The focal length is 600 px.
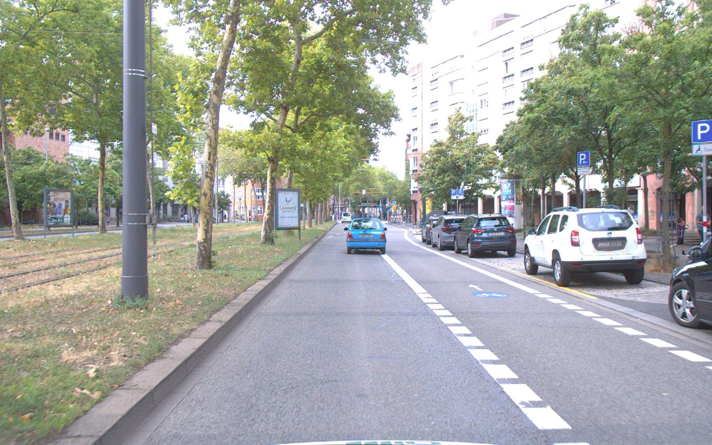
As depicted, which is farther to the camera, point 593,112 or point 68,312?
point 593,112

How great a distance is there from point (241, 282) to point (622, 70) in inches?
413

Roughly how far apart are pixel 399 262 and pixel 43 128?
24980 millimetres

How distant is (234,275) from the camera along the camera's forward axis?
1247 centimetres

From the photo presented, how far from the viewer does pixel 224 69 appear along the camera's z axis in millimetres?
13585

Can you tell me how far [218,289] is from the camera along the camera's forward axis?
10.3 meters

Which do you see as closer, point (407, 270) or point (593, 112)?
point (407, 270)

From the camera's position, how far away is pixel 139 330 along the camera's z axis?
659cm

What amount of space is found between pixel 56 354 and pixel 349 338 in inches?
129

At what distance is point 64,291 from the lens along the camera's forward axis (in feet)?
35.4

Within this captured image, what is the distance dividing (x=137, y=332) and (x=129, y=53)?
427 cm

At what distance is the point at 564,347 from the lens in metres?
7.03

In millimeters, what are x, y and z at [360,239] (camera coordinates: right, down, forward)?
(-52, 751, 23011)

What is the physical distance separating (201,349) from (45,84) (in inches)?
1087

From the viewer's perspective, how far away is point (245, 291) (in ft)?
34.6

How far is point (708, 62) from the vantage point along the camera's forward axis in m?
13.4

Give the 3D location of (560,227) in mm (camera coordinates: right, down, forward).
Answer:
(4469, 192, 13460)

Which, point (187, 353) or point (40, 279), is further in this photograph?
point (40, 279)

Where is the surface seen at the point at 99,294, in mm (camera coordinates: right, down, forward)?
(-4316, 1194, 9843)

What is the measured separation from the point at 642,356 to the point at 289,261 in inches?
464

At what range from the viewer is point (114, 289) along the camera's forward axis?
34.4 ft

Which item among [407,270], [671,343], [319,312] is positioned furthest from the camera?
[407,270]

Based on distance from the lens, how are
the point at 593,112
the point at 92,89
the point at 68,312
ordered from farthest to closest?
the point at 92,89
the point at 593,112
the point at 68,312
